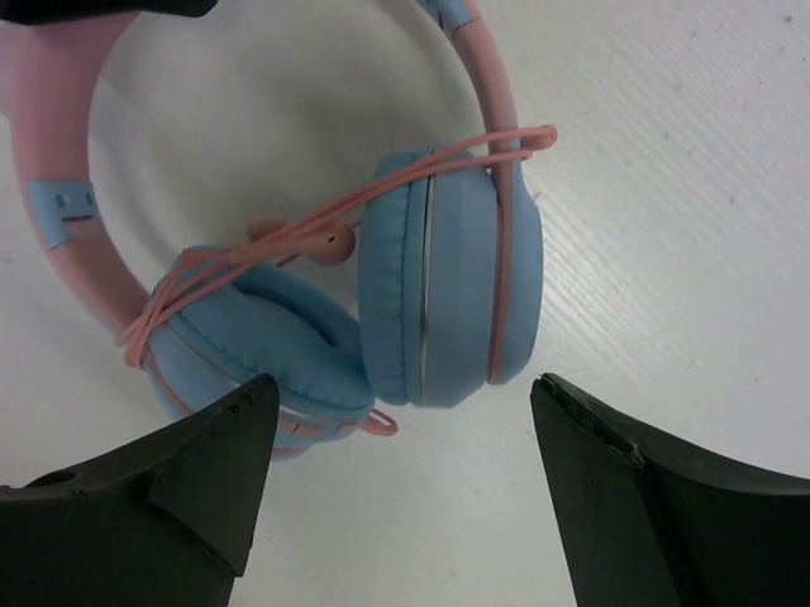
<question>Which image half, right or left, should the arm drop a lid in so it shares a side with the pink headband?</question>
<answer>left</answer>
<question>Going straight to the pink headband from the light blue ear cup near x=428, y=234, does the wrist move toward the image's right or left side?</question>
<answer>left</answer>
